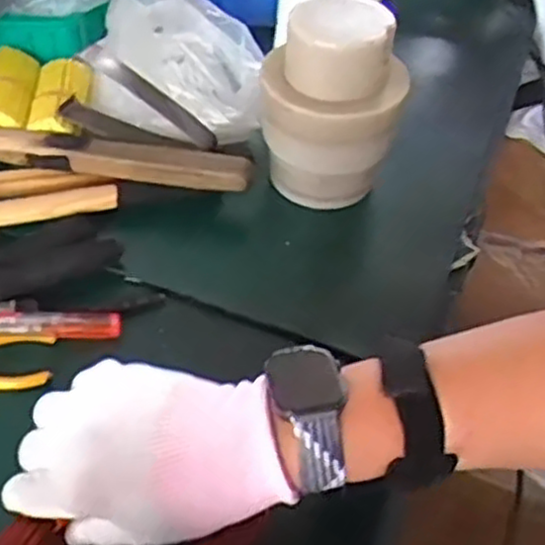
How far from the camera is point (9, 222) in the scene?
58.4 centimetres

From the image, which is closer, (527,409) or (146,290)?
(527,409)

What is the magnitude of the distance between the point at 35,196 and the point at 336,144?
0.243m

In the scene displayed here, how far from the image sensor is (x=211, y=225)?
627 millimetres

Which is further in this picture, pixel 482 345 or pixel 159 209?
pixel 159 209

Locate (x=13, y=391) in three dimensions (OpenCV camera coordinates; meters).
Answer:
(-0.171, 0.078, 0.498)

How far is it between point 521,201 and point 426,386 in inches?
28.58

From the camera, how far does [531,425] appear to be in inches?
14.82

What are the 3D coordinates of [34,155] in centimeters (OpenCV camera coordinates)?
(-19.7, -9.7, 61.7)

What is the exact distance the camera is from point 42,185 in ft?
2.003

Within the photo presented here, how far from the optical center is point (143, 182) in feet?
1.994

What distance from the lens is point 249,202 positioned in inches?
25.22

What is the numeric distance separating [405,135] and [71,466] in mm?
499

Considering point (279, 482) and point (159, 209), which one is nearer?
point (279, 482)

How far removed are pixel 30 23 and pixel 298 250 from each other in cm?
33.9

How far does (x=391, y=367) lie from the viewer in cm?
38.5

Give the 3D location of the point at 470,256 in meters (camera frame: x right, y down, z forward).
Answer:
(0.154, -0.013, 0.603)

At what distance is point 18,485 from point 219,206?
29.9cm

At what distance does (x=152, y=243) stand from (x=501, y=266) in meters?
0.628

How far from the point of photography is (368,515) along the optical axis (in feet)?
1.443

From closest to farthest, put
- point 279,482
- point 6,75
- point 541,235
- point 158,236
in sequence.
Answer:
point 279,482 < point 158,236 < point 6,75 < point 541,235

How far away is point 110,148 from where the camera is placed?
61.6 centimetres

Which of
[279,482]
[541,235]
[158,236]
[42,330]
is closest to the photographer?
[279,482]
